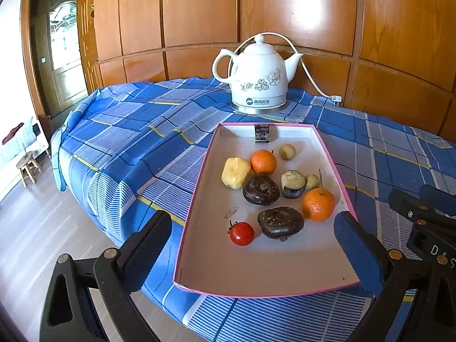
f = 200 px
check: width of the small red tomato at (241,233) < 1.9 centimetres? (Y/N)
N
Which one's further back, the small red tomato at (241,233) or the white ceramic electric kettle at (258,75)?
white ceramic electric kettle
